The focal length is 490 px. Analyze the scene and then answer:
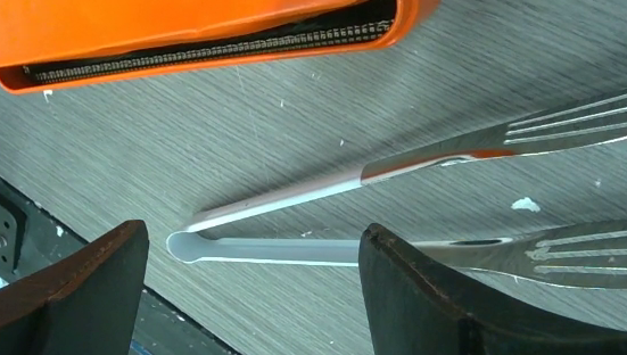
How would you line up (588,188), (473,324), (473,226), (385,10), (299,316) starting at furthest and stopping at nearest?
1. (299,316)
2. (473,226)
3. (588,188)
4. (385,10)
5. (473,324)

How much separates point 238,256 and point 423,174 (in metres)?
0.108

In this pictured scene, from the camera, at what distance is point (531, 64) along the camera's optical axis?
195 mm

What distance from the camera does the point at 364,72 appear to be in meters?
0.219

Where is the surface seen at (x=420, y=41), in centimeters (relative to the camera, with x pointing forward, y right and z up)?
(20.7, 4.3, 5.6)

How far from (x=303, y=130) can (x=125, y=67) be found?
0.089m

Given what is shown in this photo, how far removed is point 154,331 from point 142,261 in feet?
0.795

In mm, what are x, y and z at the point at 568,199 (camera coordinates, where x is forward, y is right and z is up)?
(211, 102, -9)

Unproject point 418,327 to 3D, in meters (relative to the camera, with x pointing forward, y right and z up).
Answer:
(0.099, 0.020, -0.029)

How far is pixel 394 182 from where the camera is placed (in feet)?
0.774

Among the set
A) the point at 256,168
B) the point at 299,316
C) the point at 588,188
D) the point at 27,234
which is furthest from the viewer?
the point at 27,234

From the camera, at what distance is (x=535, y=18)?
18.9 cm

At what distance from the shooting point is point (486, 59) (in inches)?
7.90

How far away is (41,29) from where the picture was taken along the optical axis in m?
0.179

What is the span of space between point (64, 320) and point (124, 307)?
40 millimetres

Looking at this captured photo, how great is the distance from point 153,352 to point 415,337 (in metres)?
0.317

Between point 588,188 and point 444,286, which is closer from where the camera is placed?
point 444,286

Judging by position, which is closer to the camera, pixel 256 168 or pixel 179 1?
pixel 179 1

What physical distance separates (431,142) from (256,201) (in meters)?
0.089

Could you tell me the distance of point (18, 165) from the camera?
339 mm

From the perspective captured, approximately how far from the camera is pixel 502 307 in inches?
3.38

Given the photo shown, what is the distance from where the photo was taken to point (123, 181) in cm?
30.4

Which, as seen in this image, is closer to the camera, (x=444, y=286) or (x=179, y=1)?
(x=444, y=286)
